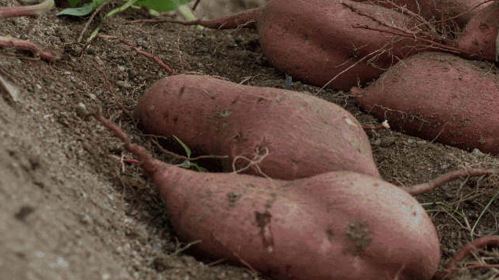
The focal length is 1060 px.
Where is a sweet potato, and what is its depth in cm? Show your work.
Pixel: (305, 229)
Endpoints: (159, 194), (438, 259)
Apparent span = √((438 - 159)² + (259 - 194)²) = 286 px
Actual span ≈ 15.4 cm
Distance from the camera = focal length · actual span / apparent span = 1060 · 15.4 / 286 = 57.1 cm
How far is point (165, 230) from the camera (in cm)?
59.7
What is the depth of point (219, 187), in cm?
59.0
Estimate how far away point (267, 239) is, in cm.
56.9
